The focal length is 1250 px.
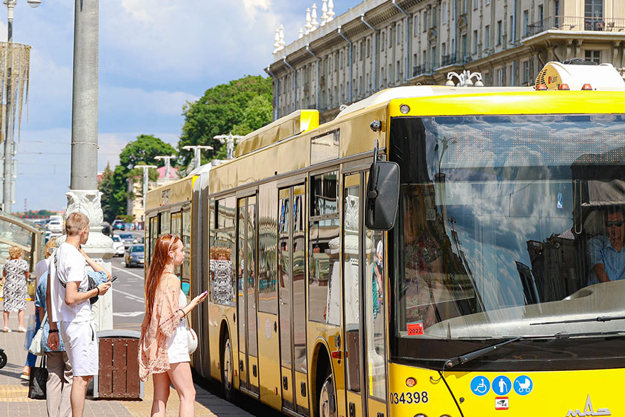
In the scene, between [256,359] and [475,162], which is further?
[256,359]

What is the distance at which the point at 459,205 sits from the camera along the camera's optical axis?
8106 mm

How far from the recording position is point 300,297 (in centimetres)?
1071

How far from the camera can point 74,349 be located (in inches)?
387

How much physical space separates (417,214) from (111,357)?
6412mm

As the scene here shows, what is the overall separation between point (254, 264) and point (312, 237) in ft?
8.01

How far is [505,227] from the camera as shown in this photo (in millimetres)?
8072

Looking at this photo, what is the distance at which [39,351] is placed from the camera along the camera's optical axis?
11.4 metres

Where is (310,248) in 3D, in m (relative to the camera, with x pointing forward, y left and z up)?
(10.35, 0.01, -0.33)

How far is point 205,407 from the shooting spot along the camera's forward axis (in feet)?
45.8

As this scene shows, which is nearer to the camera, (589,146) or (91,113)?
(589,146)

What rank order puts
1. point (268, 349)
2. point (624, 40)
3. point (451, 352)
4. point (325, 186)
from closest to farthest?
point (451, 352)
point (325, 186)
point (268, 349)
point (624, 40)

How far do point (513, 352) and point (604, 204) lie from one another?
1.17m

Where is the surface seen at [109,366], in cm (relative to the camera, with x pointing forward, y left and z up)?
(1373, 221, -172)

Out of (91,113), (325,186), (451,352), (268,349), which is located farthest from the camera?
(91,113)

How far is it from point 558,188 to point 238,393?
7053 millimetres

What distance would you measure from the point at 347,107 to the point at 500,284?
2.72 metres

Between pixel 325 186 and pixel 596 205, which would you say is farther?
pixel 325 186

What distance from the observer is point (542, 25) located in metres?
70.0

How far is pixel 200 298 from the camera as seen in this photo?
901 centimetres

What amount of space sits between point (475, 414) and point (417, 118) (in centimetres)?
196

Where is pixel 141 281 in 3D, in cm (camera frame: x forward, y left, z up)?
(5959, 810, -344)

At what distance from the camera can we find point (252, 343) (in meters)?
12.8
